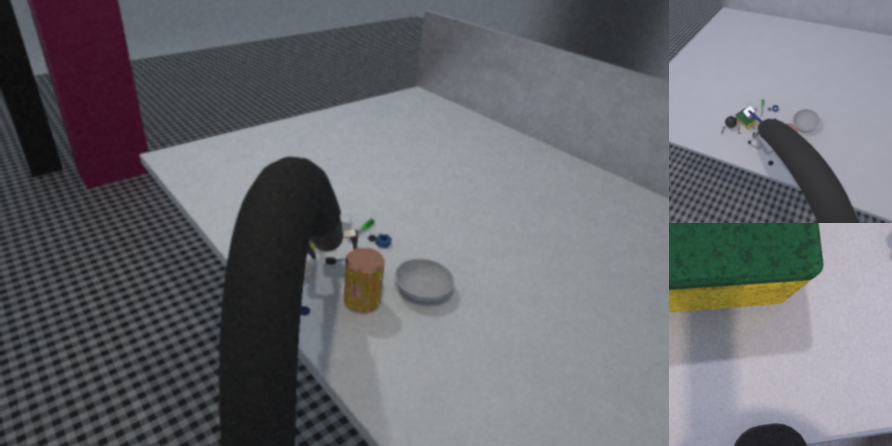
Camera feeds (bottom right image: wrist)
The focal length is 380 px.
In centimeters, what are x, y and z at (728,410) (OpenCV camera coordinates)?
(-1.6, 2.4, 11.7)

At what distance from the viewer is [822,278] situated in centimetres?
12.7

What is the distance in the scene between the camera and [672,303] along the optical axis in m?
0.10

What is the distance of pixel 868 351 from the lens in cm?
12.8

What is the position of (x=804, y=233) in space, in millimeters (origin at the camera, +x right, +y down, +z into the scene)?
(5, -22, 83)

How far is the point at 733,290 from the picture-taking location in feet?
0.29

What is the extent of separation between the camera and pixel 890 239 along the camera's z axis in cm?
13.3

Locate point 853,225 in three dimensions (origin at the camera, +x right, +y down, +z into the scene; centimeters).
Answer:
(2.5, -3.7, 13.1)

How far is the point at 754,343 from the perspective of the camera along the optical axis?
120mm

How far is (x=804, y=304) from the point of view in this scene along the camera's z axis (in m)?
0.12

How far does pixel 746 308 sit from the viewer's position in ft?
0.40

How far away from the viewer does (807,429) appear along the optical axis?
4.78 inches
